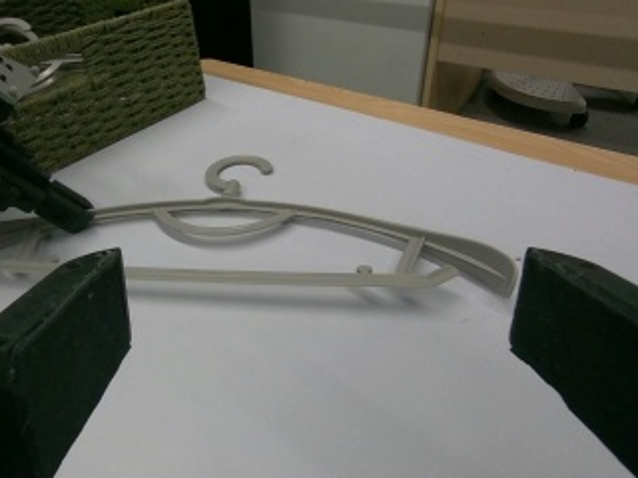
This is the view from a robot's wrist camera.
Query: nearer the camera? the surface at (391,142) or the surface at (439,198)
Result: I'd say the surface at (439,198).
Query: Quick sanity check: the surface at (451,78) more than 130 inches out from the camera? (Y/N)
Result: N
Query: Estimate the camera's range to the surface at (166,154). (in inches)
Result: Close to 17.6 inches.
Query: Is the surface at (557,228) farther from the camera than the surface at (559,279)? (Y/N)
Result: Y
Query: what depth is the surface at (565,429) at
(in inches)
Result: 8.9 inches.
